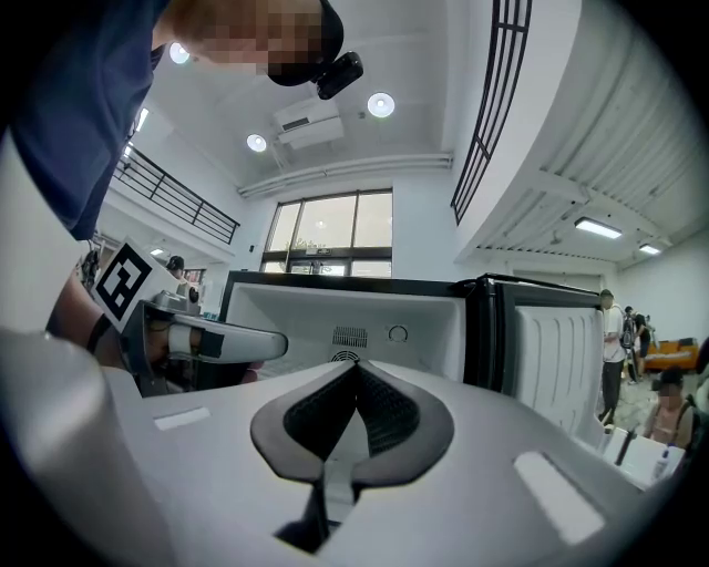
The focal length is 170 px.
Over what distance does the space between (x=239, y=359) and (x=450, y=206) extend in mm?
4130

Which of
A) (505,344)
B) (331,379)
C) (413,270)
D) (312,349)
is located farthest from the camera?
(413,270)

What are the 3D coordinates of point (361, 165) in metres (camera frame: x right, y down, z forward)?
(0.122, -2.858, 3.724)

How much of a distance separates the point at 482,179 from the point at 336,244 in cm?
318.2

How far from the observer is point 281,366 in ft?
1.098

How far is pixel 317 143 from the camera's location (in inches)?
137.74

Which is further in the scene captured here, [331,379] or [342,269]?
[342,269]

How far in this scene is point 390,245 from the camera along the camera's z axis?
11.919 ft

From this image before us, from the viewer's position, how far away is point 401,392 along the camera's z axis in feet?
0.205

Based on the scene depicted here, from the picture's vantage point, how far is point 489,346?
155 mm

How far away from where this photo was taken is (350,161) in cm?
368.2

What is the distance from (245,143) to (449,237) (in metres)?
5.677

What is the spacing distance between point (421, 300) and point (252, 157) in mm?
6007

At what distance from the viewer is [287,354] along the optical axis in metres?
0.413

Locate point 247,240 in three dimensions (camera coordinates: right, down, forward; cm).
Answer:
(-325.8, -115.5, 442.1)

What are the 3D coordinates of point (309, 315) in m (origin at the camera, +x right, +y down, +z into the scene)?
(-0.127, 0.096, 0.436)

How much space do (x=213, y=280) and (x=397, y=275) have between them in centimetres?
519.0

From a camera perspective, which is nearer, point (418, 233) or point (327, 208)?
point (418, 233)

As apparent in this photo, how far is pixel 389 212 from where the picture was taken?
3.866m

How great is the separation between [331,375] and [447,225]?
3.786 metres

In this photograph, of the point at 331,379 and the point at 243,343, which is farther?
the point at 243,343

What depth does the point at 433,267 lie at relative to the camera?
3.014 m

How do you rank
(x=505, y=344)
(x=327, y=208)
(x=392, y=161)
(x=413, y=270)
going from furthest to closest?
(x=327, y=208)
(x=392, y=161)
(x=413, y=270)
(x=505, y=344)
